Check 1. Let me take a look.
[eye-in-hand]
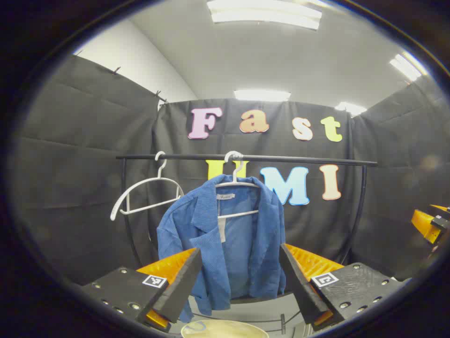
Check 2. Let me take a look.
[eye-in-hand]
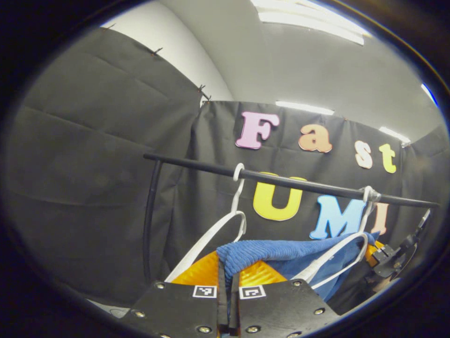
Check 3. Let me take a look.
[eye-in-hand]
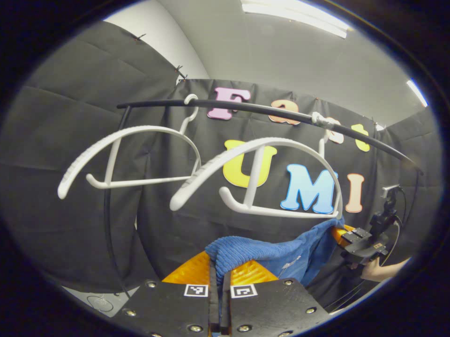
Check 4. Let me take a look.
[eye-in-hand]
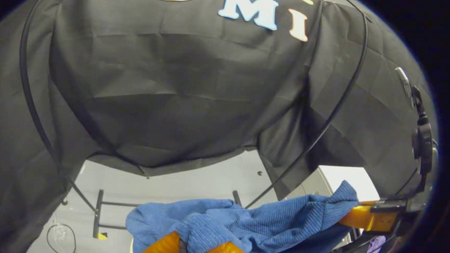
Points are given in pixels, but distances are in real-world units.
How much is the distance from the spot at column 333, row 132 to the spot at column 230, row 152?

Roughly 0.95m.

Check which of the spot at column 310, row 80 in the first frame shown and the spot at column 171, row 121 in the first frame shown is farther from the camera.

The spot at column 310, row 80 in the first frame shown is farther.

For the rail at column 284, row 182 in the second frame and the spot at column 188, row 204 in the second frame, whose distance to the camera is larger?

That's the spot at column 188, row 204 in the second frame.

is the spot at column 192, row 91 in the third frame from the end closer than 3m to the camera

yes

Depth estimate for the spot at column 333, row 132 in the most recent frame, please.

It's about 1.08m away.

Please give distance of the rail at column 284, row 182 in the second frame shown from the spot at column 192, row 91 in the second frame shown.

Roughly 1.45m.

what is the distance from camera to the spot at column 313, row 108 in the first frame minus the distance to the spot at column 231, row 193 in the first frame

0.77m, approximately.

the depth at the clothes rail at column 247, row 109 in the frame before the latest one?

Around 0.26m.

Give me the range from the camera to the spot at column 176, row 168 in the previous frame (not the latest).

1.01m from the camera.

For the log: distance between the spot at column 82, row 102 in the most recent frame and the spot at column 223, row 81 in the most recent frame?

About 0.96m, straight-line.

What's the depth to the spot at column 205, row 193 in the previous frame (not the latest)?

The camera is 1.00m from the spot at column 205, row 193 in the previous frame (not the latest).

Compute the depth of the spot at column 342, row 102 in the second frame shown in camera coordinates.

It's about 1.83m away.

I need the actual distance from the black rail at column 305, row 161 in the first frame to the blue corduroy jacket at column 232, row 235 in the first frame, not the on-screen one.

Approximately 0.46m.

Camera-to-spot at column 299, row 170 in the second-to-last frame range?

1.00m.

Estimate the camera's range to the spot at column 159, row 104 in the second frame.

The depth is 0.96m.

